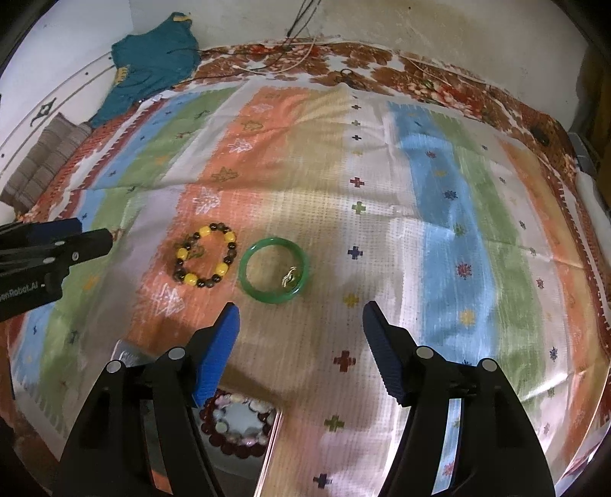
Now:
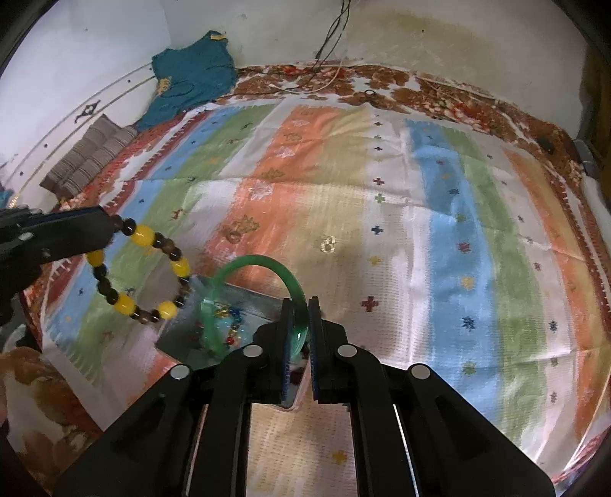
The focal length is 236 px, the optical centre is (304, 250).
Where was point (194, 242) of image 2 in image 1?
[131, 274]
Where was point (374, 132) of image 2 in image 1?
[352, 117]
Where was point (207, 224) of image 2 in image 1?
[145, 249]
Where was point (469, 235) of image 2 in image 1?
[471, 253]
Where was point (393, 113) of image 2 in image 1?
[374, 95]
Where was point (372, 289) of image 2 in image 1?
[348, 340]
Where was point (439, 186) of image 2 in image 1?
[433, 187]
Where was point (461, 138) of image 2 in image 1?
[452, 126]
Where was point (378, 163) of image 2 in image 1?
[356, 156]
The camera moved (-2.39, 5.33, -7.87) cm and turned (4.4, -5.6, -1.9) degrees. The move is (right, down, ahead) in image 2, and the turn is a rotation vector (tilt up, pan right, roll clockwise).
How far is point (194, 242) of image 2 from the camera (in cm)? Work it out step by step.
Same point in image 1: (131, 274)
Lens distortion: too large to triangulate
Depth by eye ~ 32.1 cm
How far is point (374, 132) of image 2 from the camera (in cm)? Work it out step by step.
Same point in image 1: (352, 117)
Lens distortion: too large to triangulate
Depth by eye ~ 48.4 cm
